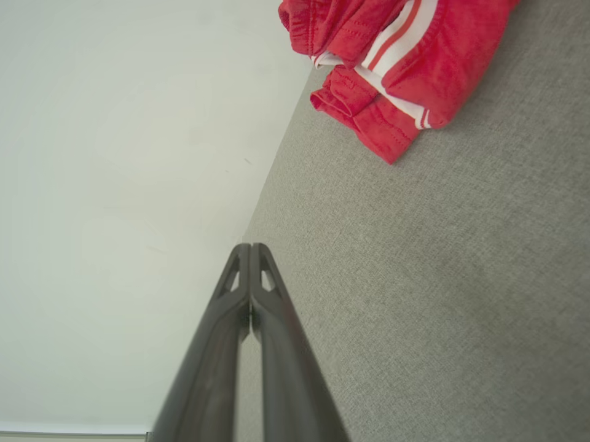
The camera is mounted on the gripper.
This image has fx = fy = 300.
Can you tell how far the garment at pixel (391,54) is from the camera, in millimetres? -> 149 millimetres
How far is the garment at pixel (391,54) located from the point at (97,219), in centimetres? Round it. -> 62 centimetres
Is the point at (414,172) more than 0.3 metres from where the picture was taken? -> No
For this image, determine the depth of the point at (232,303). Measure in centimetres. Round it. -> 8 centimetres
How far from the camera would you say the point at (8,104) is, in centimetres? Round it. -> 43 centimetres
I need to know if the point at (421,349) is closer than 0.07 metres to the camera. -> No
